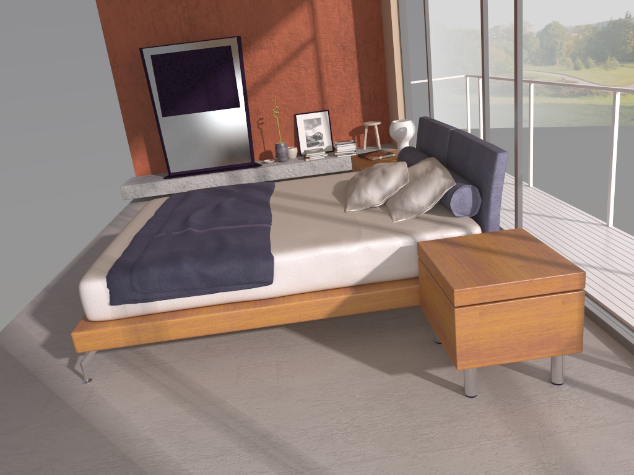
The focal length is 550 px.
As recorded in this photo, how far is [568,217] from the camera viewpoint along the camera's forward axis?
4.39 m

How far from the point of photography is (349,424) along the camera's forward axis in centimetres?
241

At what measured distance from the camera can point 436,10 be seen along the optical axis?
22.9 metres

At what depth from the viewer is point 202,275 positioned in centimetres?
289

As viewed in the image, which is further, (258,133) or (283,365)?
(258,133)

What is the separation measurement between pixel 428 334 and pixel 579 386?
824 mm

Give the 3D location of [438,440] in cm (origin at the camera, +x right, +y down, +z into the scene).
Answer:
(50, 83, 225)

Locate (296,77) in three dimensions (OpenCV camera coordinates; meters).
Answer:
(-0.26, -2.09, 7.14)

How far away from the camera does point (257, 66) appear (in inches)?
278

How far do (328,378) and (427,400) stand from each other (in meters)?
0.52

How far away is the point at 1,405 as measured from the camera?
114 inches

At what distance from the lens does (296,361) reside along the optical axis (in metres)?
2.96

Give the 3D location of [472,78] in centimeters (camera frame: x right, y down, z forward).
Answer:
(650, -666, 2293)

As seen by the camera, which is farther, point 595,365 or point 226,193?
point 226,193

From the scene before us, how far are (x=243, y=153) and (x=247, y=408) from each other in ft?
15.5

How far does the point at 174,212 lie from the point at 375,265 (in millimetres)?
1676

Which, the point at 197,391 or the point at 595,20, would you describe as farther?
the point at 595,20

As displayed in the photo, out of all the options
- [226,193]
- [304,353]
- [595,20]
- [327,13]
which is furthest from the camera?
[595,20]

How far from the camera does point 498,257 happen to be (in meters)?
2.54

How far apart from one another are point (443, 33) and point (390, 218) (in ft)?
72.2

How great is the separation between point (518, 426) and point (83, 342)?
7.21ft

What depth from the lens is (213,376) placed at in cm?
291

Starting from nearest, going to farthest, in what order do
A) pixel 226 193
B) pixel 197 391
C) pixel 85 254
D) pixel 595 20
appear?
pixel 197 391, pixel 226 193, pixel 85 254, pixel 595 20
